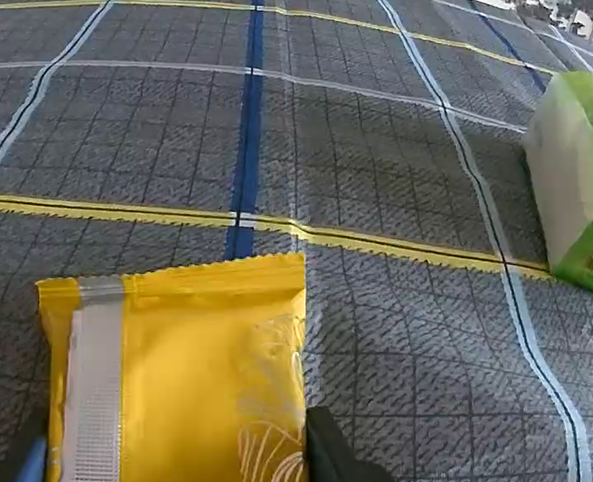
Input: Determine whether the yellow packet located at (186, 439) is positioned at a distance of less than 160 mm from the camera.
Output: yes
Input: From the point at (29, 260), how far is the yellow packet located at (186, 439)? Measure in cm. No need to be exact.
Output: roughly 9 cm
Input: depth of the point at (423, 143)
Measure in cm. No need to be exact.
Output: roughly 23 cm
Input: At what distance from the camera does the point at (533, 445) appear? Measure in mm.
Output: roughly 125 mm
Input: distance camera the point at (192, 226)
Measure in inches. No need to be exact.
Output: roughly 7 in
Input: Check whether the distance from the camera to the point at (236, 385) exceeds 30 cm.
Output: no
